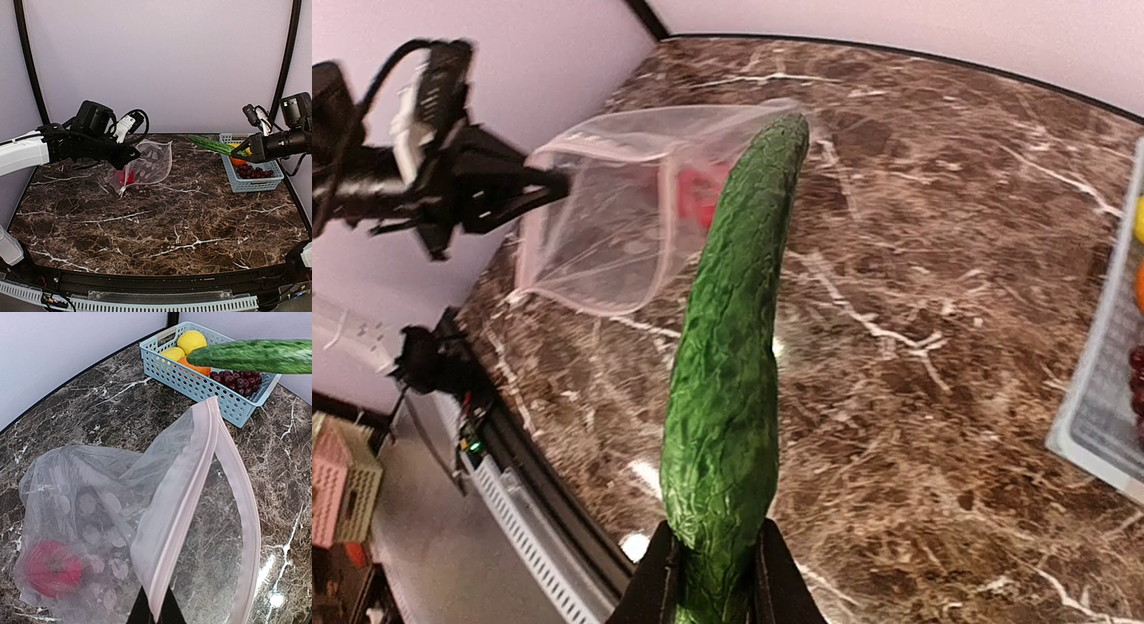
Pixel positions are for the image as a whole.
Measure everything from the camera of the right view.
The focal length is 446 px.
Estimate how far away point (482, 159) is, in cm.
25.1
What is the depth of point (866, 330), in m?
0.395
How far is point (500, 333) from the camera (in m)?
0.651
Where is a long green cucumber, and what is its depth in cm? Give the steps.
Pixel: (729, 356)
Endpoints: (674, 363), (776, 373)
Size in pixels = sqrt((776 - 674)^2 + (373 - 363)^2) = 102 px
True size ≈ 2.3 cm
Depth = focal length * true size / size in pixels = 446 * 2.3 / 102 = 10.1 cm
